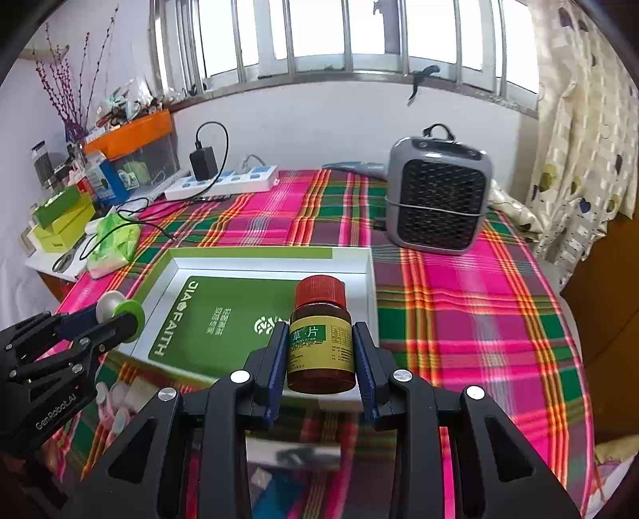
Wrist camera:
Between pixel <429, 254> and pixel <475, 236>, the greater distance from the camera belongs to pixel <429, 254>.
For pixel <285, 470> versus pixel <414, 296>, the deeper object is pixel <414, 296>.
From where the picture was taken, pixel <286, 351> is about 0.104 m away.
Looking at pixel <373, 119> and pixel <253, 447>, the camera sits closer to pixel <253, 447>.
The distance from pixel <475, 236> to pixel <285, 470> is 0.285 m.
